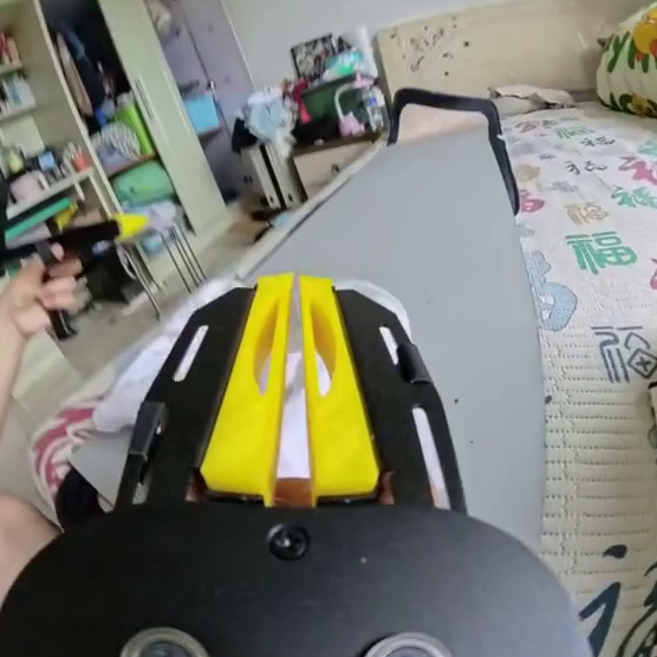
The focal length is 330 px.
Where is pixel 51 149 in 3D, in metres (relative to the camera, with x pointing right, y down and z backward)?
(-2.011, -1.251, -1.640)

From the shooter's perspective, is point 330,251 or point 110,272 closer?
point 330,251

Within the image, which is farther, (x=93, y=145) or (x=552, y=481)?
(x=93, y=145)

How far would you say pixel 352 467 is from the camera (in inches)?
2.57

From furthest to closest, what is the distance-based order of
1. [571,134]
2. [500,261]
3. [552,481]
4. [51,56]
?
[51,56] → [571,134] → [500,261] → [552,481]

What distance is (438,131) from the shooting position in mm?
1354

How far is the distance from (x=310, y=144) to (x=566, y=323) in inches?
78.75

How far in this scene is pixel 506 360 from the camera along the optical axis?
28.8cm

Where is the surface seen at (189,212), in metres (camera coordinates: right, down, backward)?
(-1.073, -0.890, -2.316)

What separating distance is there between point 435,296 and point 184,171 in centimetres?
245.7

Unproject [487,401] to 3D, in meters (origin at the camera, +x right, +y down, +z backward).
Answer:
(0.134, 0.063, -0.263)

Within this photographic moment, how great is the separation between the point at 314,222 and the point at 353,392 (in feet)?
2.316

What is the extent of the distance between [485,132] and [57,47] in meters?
2.609

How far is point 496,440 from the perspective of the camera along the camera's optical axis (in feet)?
0.768

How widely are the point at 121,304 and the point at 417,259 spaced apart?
2.191 metres

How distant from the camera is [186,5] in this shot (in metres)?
1.790

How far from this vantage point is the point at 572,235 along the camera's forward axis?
437 mm

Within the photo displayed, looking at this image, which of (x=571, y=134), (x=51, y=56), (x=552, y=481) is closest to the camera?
(x=552, y=481)

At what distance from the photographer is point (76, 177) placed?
1561 mm

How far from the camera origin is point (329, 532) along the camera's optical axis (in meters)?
0.050

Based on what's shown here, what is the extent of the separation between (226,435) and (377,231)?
0.583 metres

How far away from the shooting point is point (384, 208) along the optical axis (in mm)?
696

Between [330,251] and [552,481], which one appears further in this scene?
[330,251]
